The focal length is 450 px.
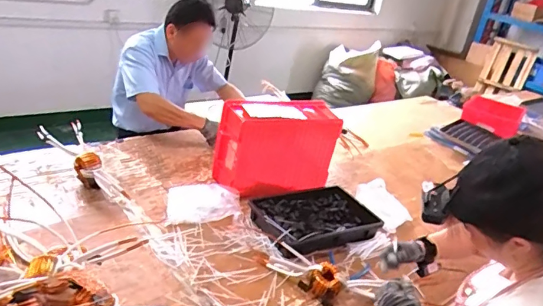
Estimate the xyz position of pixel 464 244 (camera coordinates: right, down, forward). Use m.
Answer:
(0.516, 0.245, 1.211)

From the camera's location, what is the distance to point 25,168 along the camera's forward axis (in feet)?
4.809

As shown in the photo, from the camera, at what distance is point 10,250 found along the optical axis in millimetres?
1068

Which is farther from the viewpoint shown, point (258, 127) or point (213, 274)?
point (258, 127)

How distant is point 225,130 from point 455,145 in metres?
1.377

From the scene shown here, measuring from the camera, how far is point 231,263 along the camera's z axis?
3.954 ft

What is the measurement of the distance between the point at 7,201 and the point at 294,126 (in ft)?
2.853

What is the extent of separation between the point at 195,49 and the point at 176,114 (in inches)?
11.10

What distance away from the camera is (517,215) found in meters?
0.819

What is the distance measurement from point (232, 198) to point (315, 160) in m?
0.339

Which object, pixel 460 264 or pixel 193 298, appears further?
pixel 460 264

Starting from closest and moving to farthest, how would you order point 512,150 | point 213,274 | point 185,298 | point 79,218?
point 512,150
point 185,298
point 213,274
point 79,218

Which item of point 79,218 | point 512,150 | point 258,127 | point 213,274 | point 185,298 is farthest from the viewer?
point 258,127

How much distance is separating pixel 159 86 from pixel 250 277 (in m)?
1.016

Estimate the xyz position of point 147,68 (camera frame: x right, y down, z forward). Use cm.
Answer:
(-47.9, -32.6, 176.0)

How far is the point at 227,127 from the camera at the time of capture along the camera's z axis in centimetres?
144.1

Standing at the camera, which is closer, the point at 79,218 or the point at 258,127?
the point at 79,218

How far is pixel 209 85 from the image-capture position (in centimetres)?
204.3

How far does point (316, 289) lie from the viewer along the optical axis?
112.2cm

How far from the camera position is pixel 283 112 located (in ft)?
4.985

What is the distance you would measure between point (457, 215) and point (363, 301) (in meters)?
0.404

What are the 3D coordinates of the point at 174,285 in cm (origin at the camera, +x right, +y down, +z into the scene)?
(-23.2, 31.7, 109.1)

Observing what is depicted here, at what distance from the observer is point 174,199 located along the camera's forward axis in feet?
4.605
